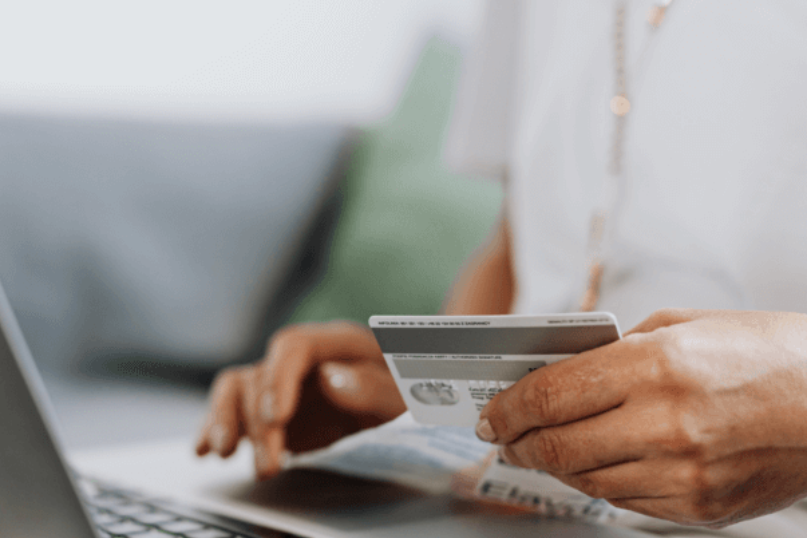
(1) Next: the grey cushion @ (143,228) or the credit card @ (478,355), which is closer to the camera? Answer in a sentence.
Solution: That would be the credit card.
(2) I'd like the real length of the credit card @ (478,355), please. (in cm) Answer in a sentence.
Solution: It measures roughly 7.5 cm.
